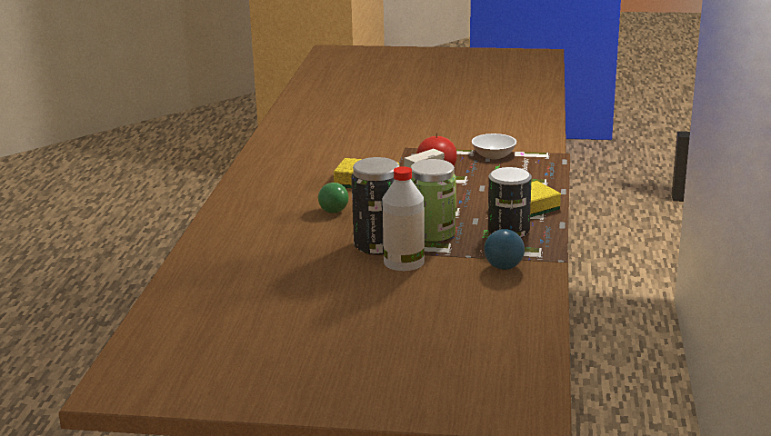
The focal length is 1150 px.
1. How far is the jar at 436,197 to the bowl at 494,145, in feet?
1.6 ft
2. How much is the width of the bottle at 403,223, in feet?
0.2 ft
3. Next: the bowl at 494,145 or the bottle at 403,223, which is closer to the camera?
the bottle
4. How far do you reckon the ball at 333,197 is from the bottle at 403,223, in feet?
0.9 ft
